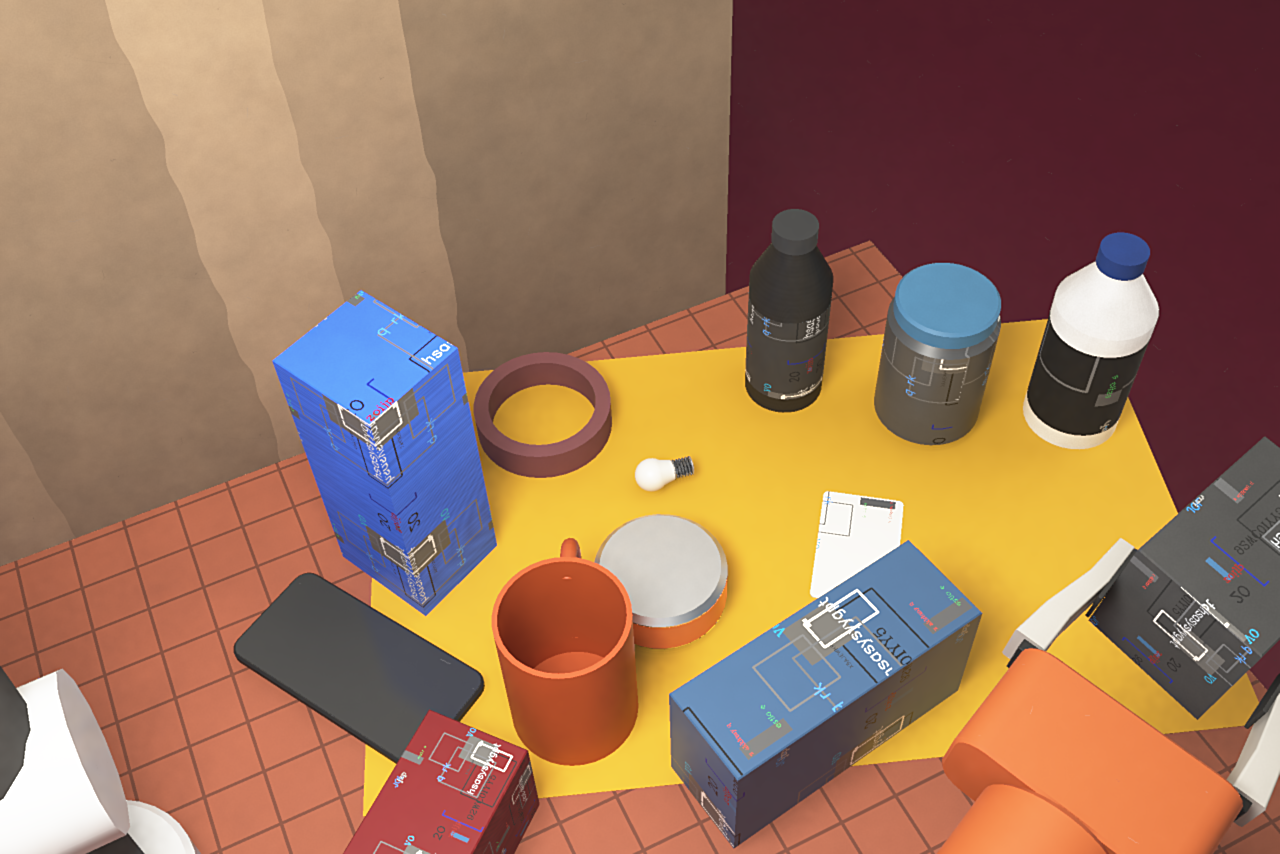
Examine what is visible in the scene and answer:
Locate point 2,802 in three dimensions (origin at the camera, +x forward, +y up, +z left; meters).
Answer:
(0.589, -0.164, 0.279)

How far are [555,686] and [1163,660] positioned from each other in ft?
1.019

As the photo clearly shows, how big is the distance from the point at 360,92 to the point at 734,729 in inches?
24.58

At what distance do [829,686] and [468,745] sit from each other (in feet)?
0.653

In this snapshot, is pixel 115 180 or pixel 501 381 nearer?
pixel 501 381

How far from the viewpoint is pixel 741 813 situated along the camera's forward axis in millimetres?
734

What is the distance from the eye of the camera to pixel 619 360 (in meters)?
1.007

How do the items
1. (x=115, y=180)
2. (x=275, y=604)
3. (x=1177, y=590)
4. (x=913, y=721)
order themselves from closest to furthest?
(x=1177, y=590) → (x=913, y=721) → (x=275, y=604) → (x=115, y=180)

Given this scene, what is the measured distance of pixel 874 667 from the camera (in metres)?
0.734

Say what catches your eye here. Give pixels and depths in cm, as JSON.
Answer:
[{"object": "phone", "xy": [355, 665], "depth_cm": 84.0}, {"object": "bottle", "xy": [1092, 346], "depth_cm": 86.3}]

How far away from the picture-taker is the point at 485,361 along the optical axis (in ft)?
4.480

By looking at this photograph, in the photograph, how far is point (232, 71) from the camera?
101.4 cm

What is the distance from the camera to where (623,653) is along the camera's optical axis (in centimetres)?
73.8

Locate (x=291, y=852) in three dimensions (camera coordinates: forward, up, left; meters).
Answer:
(0.774, -0.245, 0.201)

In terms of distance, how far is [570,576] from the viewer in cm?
77.9

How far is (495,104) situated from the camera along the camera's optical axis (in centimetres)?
114.4

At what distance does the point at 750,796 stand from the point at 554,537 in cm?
25.0

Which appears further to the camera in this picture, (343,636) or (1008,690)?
(343,636)
